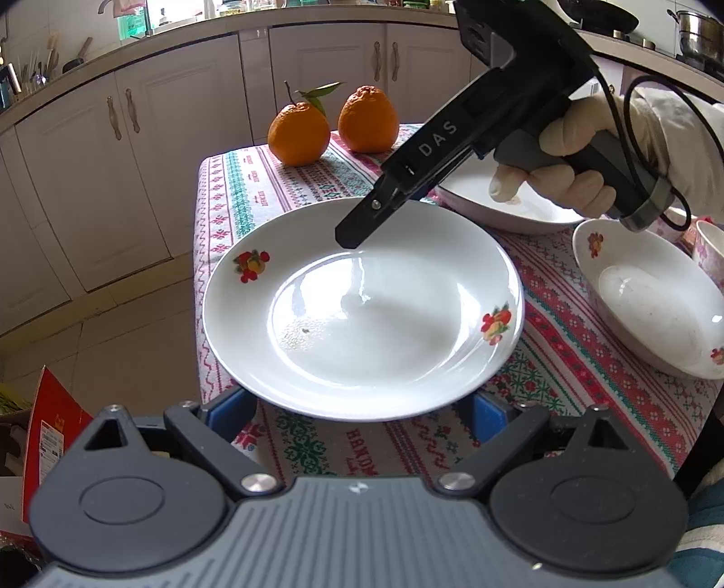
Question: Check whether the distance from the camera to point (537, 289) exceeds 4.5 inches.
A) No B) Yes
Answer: B)

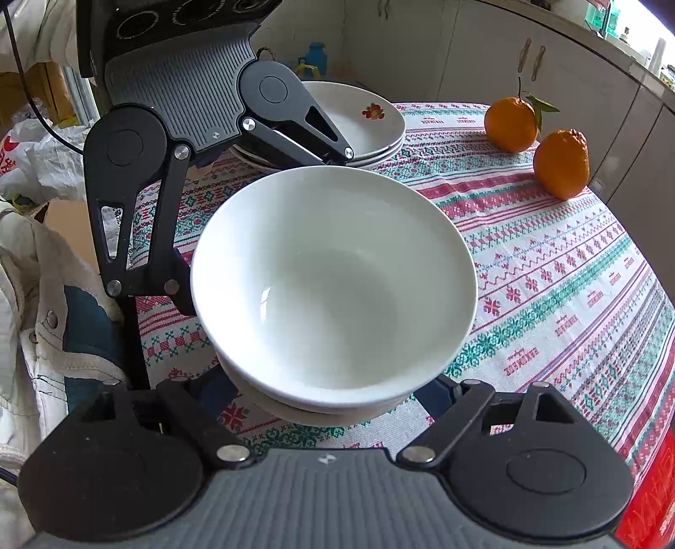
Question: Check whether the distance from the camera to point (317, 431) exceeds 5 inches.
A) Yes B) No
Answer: A)

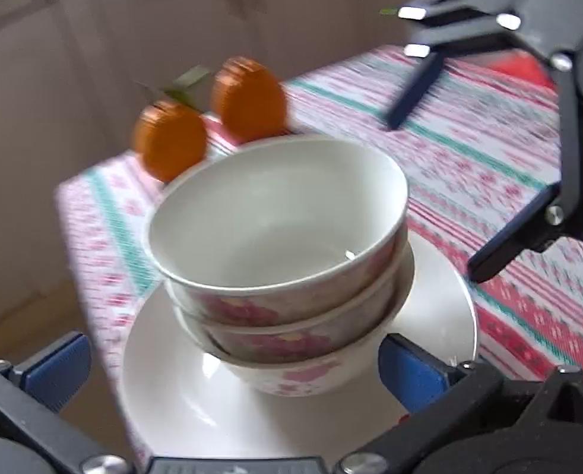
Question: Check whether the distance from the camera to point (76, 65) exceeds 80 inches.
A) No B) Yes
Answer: A)

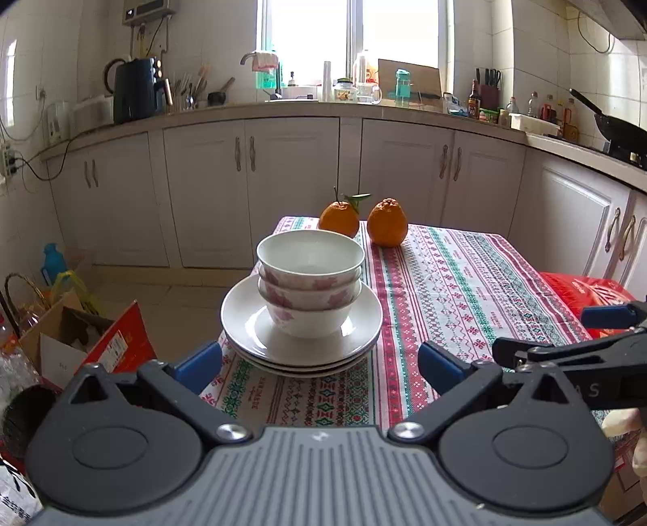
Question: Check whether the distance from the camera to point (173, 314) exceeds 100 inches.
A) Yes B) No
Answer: B)

